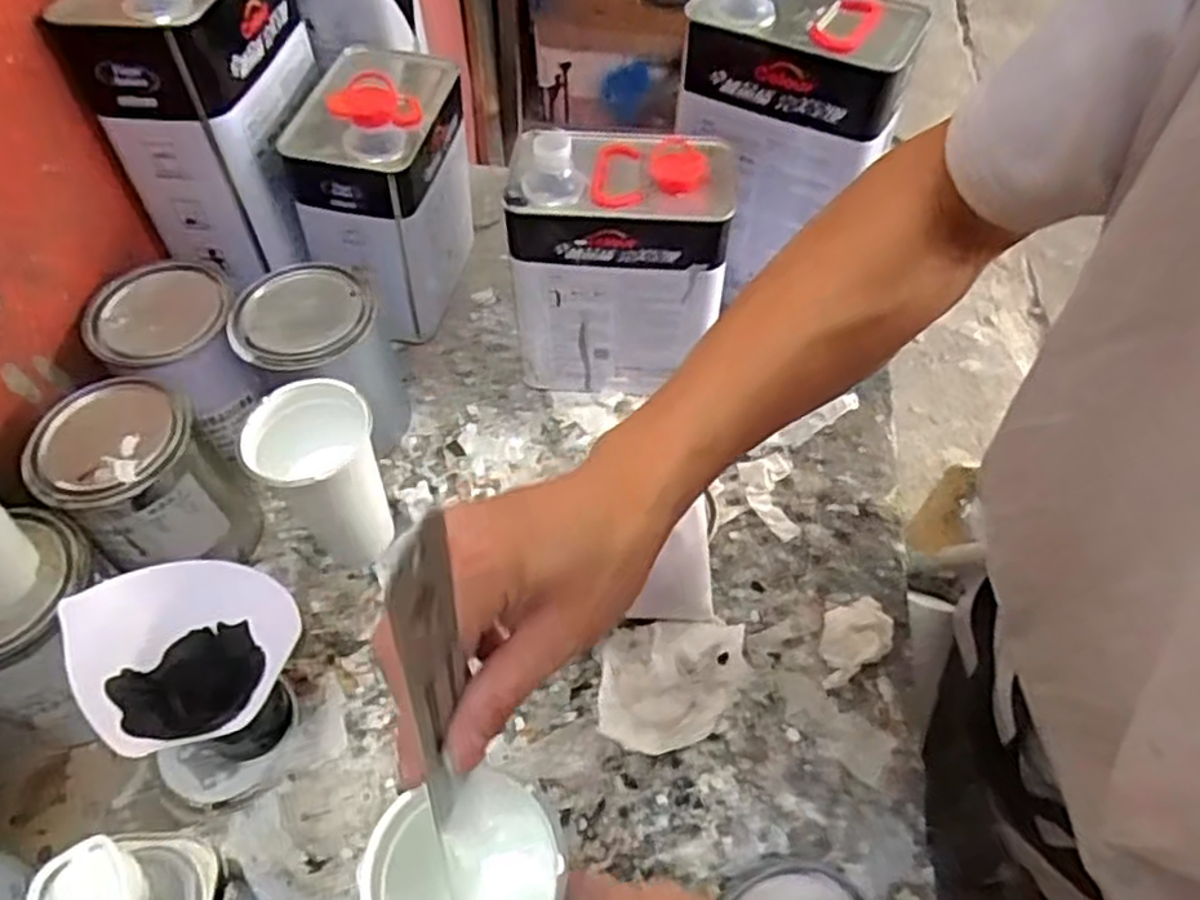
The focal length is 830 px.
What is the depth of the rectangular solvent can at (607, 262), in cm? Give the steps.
Edges: (624, 133), (624, 394)
True size ≈ 21.5 cm
Size in pixels = 394 - 133 = 261 px
Distance = focal length × true size / size in pixels = 830 × 21.5 / 261 = 68.4 cm
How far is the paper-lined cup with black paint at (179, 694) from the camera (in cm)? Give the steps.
Edges: (195, 560), (197, 807)
True size ≈ 15.4 cm
Size in pixels = √((197 - 195)² + (807 - 560)²) = 247 px
Distance = focal length × true size / size in pixels = 830 × 15.4 / 247 = 51.7 cm
